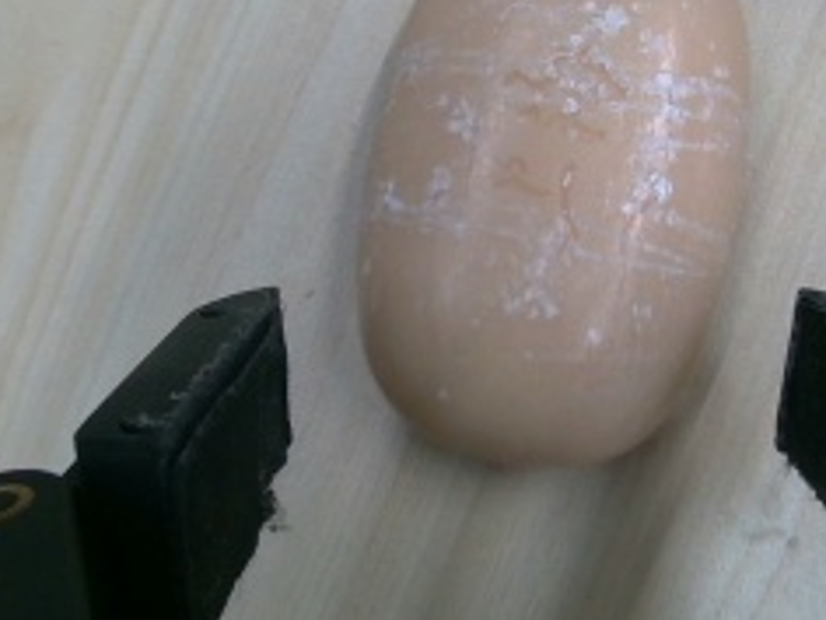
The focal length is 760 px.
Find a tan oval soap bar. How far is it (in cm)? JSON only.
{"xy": [558, 166], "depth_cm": 10.9}
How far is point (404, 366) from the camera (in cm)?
11.3
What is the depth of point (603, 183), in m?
0.108
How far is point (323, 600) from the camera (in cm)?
13.5
